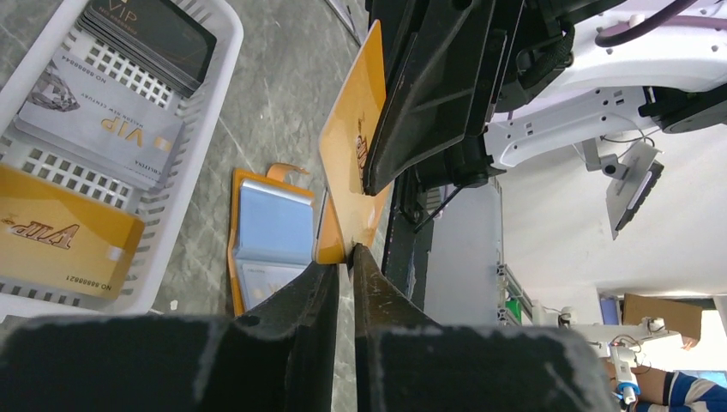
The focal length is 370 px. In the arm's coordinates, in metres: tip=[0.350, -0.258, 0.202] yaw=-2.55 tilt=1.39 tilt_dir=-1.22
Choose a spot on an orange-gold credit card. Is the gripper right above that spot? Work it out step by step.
Orange-gold credit card: at (349, 128)
Going straight down, the gripper lands at: (148, 290)
Offset right in the picture ≈ -0.038 m, ignoring height (the point only appears right of the landing spot because of the viewpoint)
Offset up in the picture ≈ 0.026 m
Picture right, in the arm's axes = (cos(yaw), sin(yaw)) = (cos(-2.55), sin(-2.55)) = (-0.830, -0.558)
Picture up, in the arm's axes = (-sin(yaw), cos(yaw)) = (0.558, -0.830)
Move = offset right × picture right + offset up × picture up = -0.038 × (-0.830, -0.558) + 0.026 × (0.558, -0.830) = (0.046, 0.000) m
Goal = tip + move = (0.350, -0.258) + (0.046, 0.000) = (0.396, -0.258) m
Length of the move = √(0.046² + 0.000²) = 0.046 m
Lined up (within 0.02 m)? 0.046 ≥ 0.02, so no
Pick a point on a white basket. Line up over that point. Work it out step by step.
White basket: at (28, 300)
Going straight down, the gripper lands at: (148, 290)
Offset right in the picture ≈ -0.066 m
Offset up in the picture ≈ -0.016 m
Picture right, in the arm's axes = (cos(yaw), sin(yaw)) = (cos(-2.55), sin(-2.55)) = (-0.830, -0.558)
Picture up, in the arm's axes = (-sin(yaw), cos(yaw)) = (0.558, -0.830)
Move = offset right × picture right + offset up × picture up = -0.066 × (-0.830, -0.558) + (-0.016) × (0.558, -0.830) = (0.046, 0.050) m
Goal = tip + move = (0.350, -0.258) + (0.046, 0.050) = (0.396, -0.208) m
Length of the move = √(0.046² + 0.050²) = 0.068 m
Lined up before moving (within 0.02 m)? 0.068 ≥ 0.02, so no
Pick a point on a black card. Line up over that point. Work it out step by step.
Black card: at (153, 21)
Going straight down, the gripper lands at: (148, 290)
Offset right in the picture ≈ -0.045 m
Offset up in the picture ≈ 0.202 m
Picture right, in the arm's axes = (cos(yaw), sin(yaw)) = (cos(-2.55), sin(-2.55)) = (-0.830, -0.558)
Picture up, in the arm's axes = (-sin(yaw), cos(yaw)) = (0.558, -0.830)
Move = offset right × picture right + offset up × picture up = -0.045 × (-0.830, -0.558) + 0.202 × (0.558, -0.830) = (0.150, -0.143) m
Goal = tip + move = (0.350, -0.258) + (0.150, -0.143) = (0.500, -0.401) m
Length of the move = √(0.150² + (-0.143)²) = 0.207 m
Lined up before moving (within 0.02 m)? 0.207 ≥ 0.02, so no
